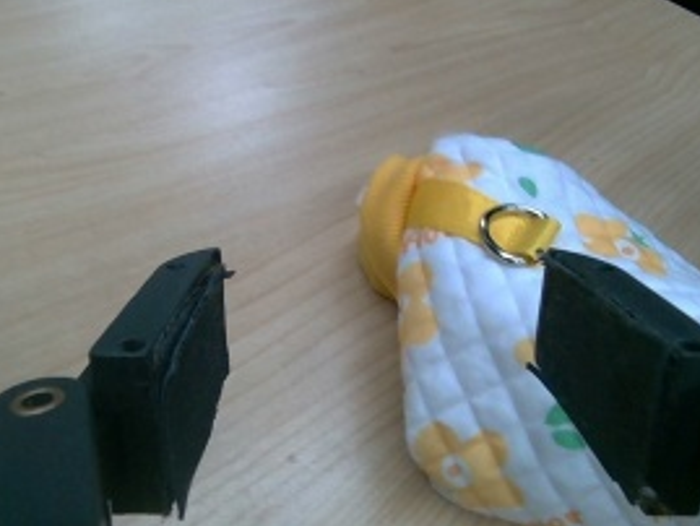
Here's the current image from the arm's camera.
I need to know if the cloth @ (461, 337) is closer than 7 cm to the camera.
No.
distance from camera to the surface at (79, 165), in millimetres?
Estimated at 236 mm.
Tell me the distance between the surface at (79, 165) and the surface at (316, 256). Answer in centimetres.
It comes to 11.0 cm.
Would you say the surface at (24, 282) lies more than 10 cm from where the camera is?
Yes.
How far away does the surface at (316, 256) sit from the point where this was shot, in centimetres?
I'd estimate 22.7 cm.
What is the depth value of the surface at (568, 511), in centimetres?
14.7 cm or so.
